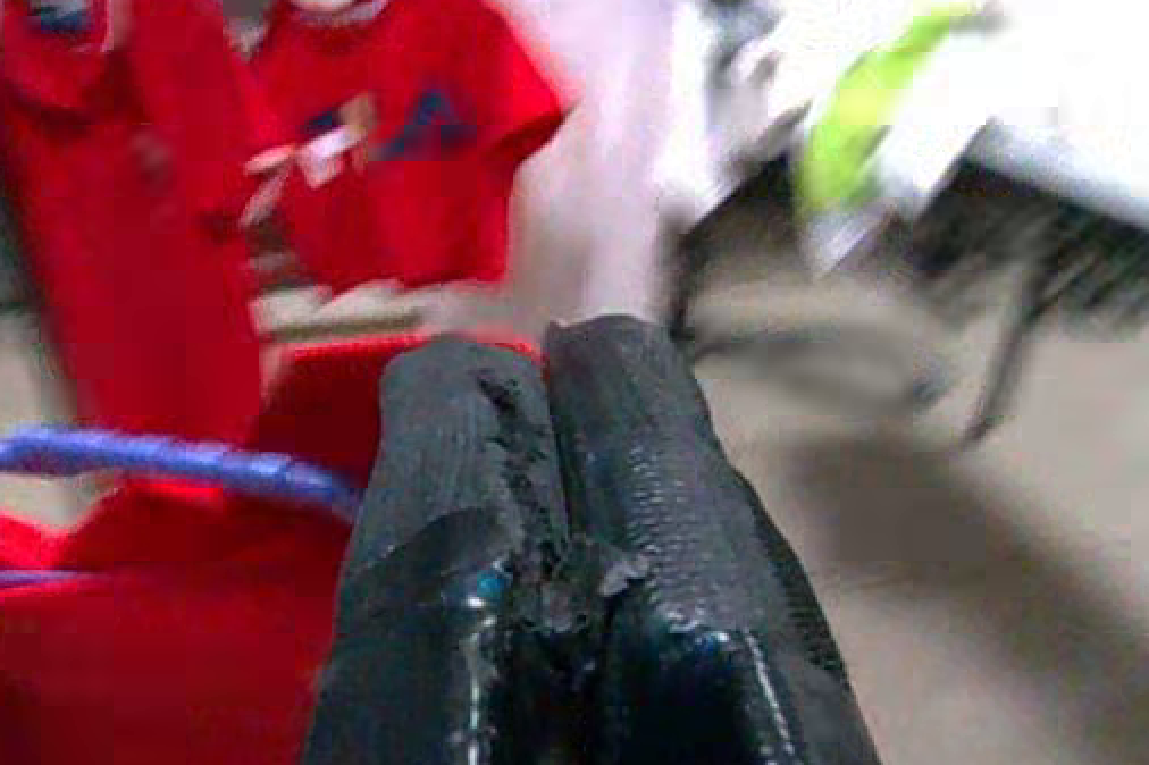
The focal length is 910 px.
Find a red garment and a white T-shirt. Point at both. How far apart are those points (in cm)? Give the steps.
Red garment: pixel (414, 103), depth ≈ 93.7 cm
White T-shirt: pixel (621, 23), depth ≈ 95.2 cm
Offset across the image ≈ 23.2 cm
Depth offset = 95.2 - 93.7 = 1.5 cm
Total distance = √(offset across the image² + depth offset²) = √(23.2² + 1.5²) = 23.2 cm
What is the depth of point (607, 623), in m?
0.060
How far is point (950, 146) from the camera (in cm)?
64.6
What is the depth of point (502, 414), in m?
0.072
